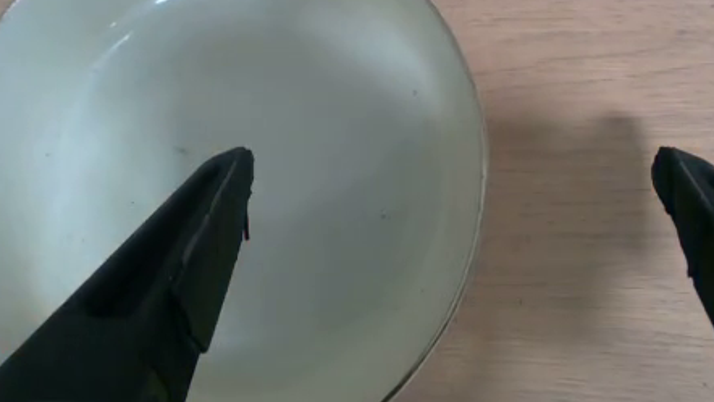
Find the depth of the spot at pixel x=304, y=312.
15.4 centimeters

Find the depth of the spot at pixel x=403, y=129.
14.6 centimeters

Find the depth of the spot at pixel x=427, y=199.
14.5 centimeters

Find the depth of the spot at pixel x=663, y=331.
13.0 centimeters

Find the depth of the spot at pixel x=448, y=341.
14.3 centimeters

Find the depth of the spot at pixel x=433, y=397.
14.3 centimeters

